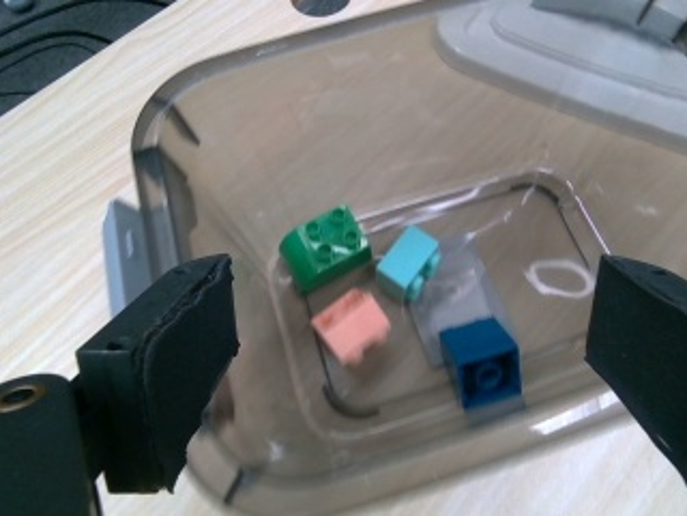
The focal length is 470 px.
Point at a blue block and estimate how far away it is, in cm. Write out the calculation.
Location: (406, 267)
Endpoints: (388, 250), (429, 278)
Span in pixels = √((429 − 388)² + (278 − 250)²) = 50 px
Real span ≈ 2.8 cm
Depth = focal length × real span ÷ span in pixels = 470 × 2.8 ÷ 50 = 26.3 cm
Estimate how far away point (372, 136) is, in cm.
25.0
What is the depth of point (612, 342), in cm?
9.0
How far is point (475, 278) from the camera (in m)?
0.274
